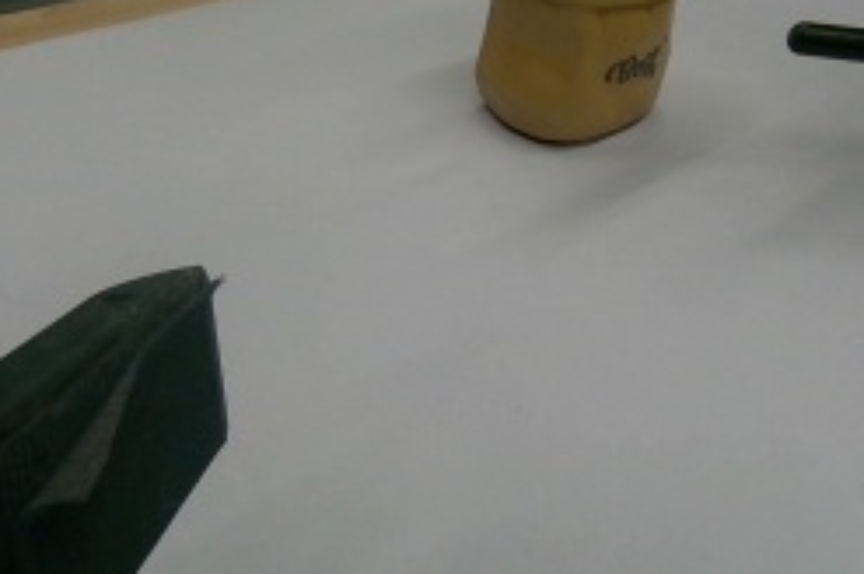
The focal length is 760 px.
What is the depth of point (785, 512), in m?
0.188
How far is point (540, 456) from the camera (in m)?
0.197
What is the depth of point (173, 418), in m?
0.078
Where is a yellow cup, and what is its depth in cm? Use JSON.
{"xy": [571, 54], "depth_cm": 29.5}
